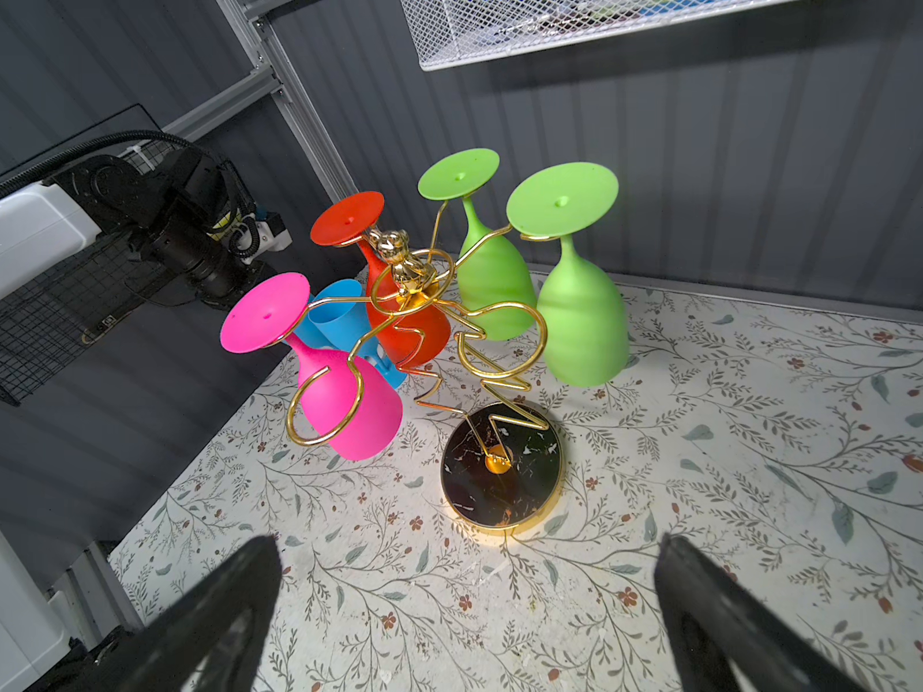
* **L/R of the pink cup w.r.t. gripper:** Left.
